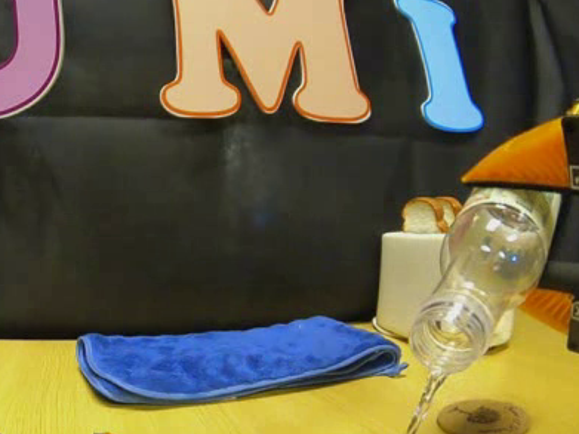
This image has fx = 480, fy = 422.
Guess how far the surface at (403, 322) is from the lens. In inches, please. I'd estimate 26.4 in.
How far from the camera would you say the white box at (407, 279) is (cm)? Estimated at 67.6 cm.
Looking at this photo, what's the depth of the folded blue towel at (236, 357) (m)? Estimated at 0.476 m.
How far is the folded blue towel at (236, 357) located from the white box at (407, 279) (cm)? I get 31.0 cm.
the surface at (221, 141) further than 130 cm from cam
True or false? False.
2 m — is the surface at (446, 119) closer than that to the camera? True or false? True.
